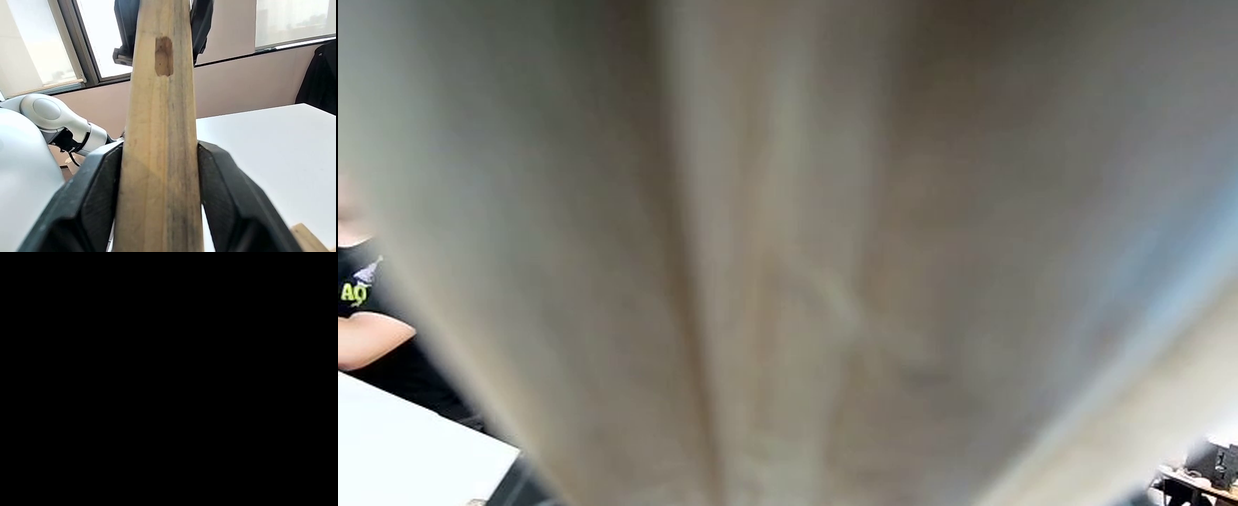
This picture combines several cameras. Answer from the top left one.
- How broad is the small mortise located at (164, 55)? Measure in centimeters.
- 1.2 centimeters.
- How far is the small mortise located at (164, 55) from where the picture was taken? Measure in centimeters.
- 11.1 centimeters.
